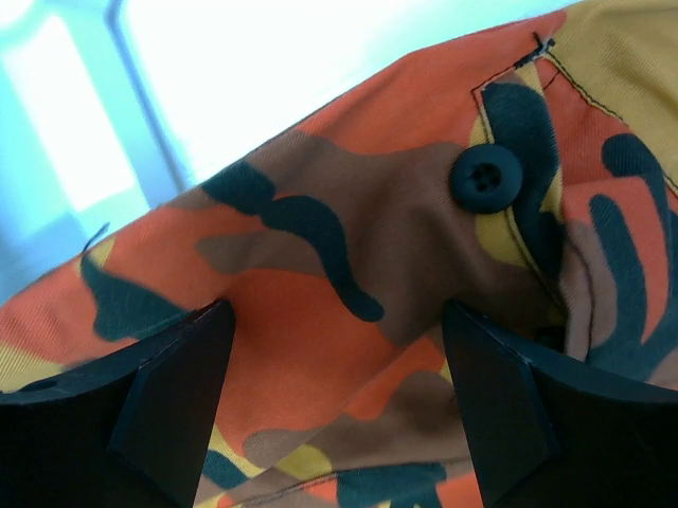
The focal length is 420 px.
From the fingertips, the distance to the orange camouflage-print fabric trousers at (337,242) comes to 2.8cm.
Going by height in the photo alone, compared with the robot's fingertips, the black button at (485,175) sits higher.
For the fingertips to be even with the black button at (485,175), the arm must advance 1.4cm.
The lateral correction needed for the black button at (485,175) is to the right.
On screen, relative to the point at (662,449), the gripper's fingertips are higher.
